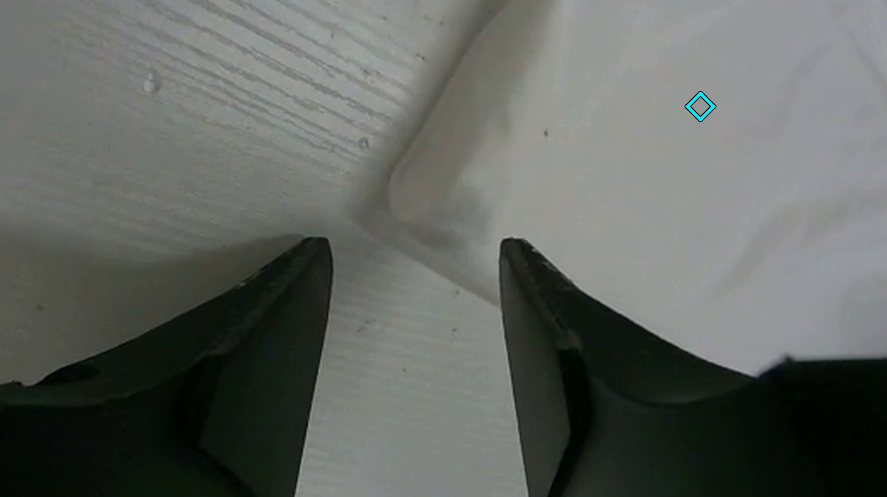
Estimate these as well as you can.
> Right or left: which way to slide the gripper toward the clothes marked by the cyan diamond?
right
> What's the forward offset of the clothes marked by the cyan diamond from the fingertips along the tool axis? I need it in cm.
8.8
